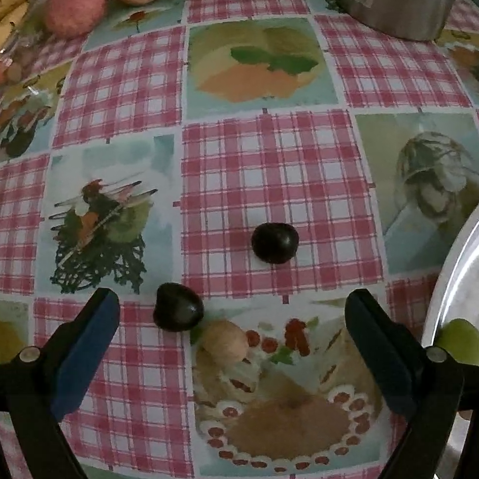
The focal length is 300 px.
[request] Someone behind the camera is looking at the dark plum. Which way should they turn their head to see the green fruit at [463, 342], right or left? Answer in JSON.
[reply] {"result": "right"}
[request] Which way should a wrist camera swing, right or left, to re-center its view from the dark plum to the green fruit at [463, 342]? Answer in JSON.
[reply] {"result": "right"}
